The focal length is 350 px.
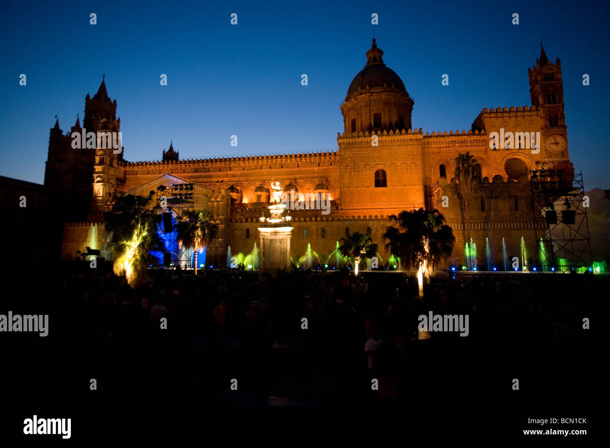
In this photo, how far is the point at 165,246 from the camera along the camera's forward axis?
4128 centimetres

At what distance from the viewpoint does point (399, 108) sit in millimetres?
46500

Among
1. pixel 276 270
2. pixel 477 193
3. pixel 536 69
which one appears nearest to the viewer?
pixel 276 270

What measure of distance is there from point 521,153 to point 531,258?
15612 mm

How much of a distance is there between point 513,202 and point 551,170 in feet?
17.5

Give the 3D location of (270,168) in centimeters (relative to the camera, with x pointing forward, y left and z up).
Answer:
(4966, 491, 775)

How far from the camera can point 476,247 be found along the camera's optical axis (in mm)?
32750

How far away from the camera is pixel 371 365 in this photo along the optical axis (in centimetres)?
713

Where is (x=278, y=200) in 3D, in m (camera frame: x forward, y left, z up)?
(23.97, 1.77, 1.58)

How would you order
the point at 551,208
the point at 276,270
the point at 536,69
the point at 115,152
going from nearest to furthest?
the point at 276,270 → the point at 551,208 → the point at 536,69 → the point at 115,152

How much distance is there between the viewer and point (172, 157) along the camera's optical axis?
72.8 metres

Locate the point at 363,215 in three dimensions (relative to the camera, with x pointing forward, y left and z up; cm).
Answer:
(3706, -617, 86)

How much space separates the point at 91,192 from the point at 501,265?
184 ft

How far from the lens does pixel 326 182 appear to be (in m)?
47.7

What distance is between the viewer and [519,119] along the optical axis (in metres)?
41.6

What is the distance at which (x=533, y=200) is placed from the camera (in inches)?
1189

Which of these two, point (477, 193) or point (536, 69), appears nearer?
point (477, 193)

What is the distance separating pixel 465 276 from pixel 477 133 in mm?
25565

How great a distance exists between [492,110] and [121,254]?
141ft

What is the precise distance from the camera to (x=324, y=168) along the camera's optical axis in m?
48.3

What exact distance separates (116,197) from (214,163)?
22.8m

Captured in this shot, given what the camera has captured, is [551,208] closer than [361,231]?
Yes

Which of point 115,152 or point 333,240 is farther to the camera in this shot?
point 115,152
